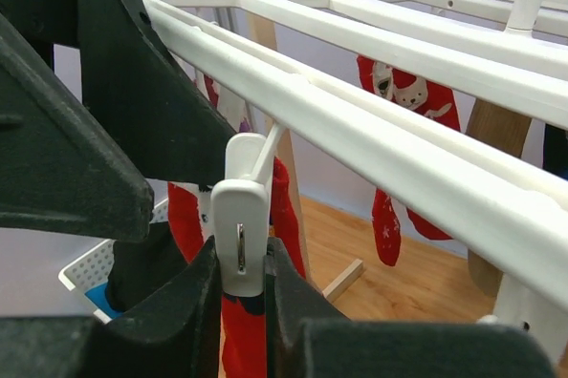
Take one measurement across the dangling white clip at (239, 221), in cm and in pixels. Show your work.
Physical span ~ 4.9 cm
Edges: (230, 294), (251, 133)
Span in the image = sqrt((251 - 230)**2 + (294 - 133)**2) = 162 px
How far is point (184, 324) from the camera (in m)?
0.073
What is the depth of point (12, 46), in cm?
8.6
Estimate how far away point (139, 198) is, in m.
0.086
